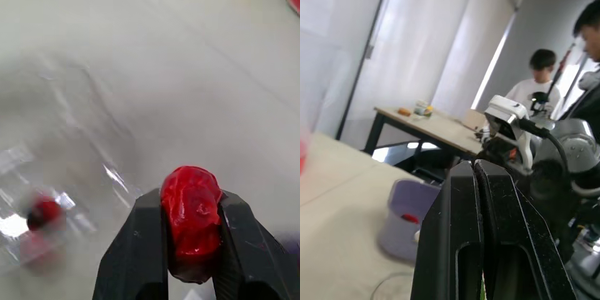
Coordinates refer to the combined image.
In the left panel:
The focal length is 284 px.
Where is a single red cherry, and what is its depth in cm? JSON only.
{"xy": [193, 211], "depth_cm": 7.2}
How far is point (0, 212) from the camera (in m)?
0.261
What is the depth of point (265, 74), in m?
0.336
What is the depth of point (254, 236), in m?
0.065
